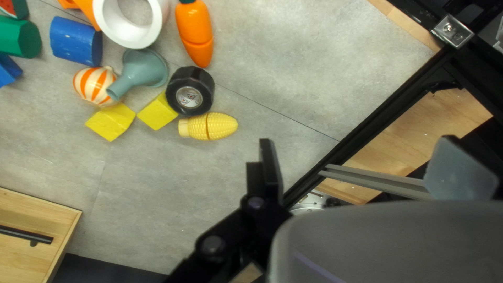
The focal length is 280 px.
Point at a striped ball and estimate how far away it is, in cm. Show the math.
Pixel: (93, 79)
Opposite edges: (93, 67), (96, 105)
Apparent size = √((96 - 93)² + (105 - 67)²) = 38 px
True size ≈ 4.1 cm
Distance from the camera = focal length × true size / apparent size = 280 × 4.1 / 38 = 30.2 cm
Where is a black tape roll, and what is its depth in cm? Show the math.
Pixel: (191, 85)
Opposite edges: (167, 85), (213, 96)
Apparent size = √((213 - 167)² + (96 - 85)²) = 47 px
True size ≈ 5.3 cm
Distance from the camera = focal length × true size / apparent size = 280 × 5.3 / 47 = 31.6 cm
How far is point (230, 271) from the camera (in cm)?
9.9
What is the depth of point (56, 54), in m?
0.301
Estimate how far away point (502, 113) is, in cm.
25.9
